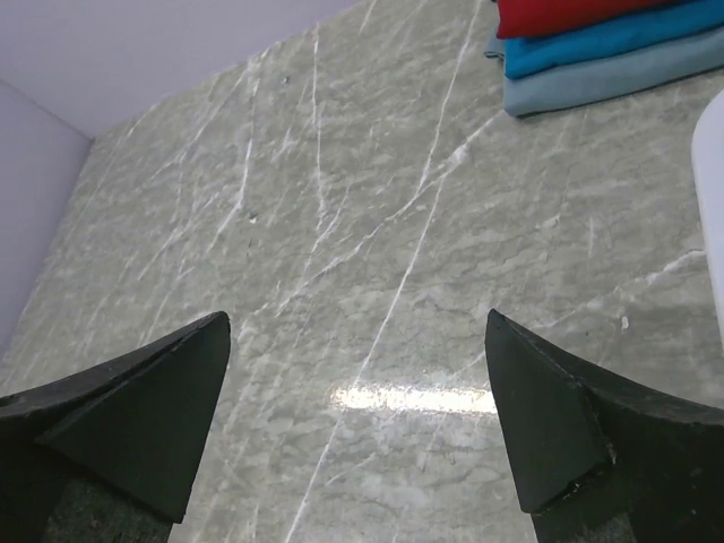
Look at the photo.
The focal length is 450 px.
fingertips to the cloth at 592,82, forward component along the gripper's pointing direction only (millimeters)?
~219 mm.
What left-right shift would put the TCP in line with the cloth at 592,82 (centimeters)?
Right by 16 cm.
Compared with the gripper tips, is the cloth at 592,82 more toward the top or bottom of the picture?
Top.
